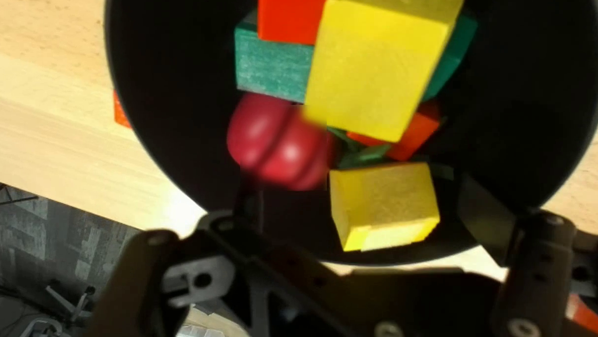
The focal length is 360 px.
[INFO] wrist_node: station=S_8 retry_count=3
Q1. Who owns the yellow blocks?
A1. The photo doesn't show who owns them, so I can't tell.

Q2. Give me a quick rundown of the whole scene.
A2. A wrist-camera view looks down into a round black container holding yellow, green and red-orange blocks plus a shiny red rounded object with some green beside it. The container sits on a light wood surface, with dark gripper parts along the bottom edge. A grey floor shows at the lower left.

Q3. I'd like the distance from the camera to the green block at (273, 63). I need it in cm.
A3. 14.3

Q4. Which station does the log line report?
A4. The log line reports station S_8.

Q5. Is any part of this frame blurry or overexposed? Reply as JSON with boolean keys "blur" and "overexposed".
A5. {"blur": true, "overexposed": true}

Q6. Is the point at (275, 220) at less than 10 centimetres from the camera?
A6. Nope.

